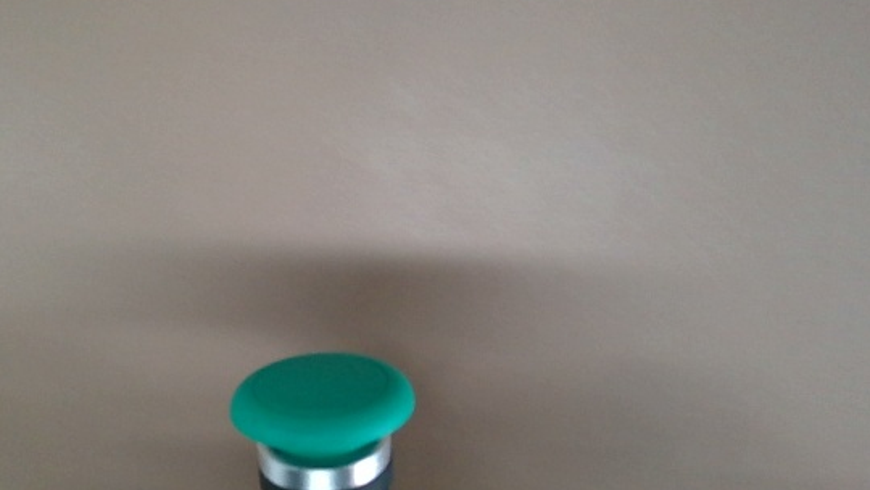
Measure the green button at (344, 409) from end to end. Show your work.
Actual size: about 4.0 cm
Edge pixels: (231, 409), (413, 409)
Size in the image = 413 - 231 = 182 px
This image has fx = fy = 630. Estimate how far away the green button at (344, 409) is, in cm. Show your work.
Depth = focal length * actual size / size in the image = 630 * 4.0 / 182 = 13.8 cm
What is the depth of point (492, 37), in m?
0.22
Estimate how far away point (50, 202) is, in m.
0.24
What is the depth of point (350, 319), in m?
0.23
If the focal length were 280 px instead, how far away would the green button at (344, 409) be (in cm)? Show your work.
Depth = focal length * actual size / size in the image = 280 * 4.0 / 182 = 6.2 cm
